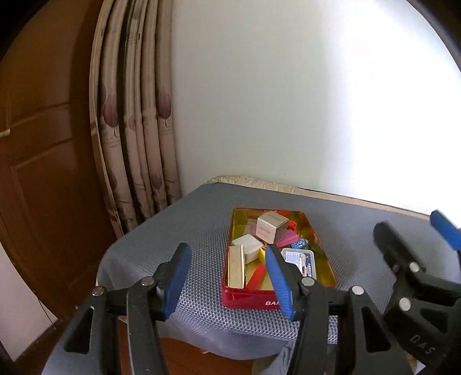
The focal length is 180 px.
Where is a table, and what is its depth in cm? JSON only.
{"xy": [346, 230], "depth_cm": 40.7}
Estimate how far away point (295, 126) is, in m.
0.609
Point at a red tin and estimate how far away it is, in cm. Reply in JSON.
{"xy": [251, 300], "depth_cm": 21.9}
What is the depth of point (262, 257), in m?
0.315
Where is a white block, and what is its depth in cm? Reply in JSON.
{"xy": [249, 249], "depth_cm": 32.0}
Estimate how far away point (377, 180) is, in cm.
53.1
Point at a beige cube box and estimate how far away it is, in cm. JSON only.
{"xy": [271, 226], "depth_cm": 31.0}
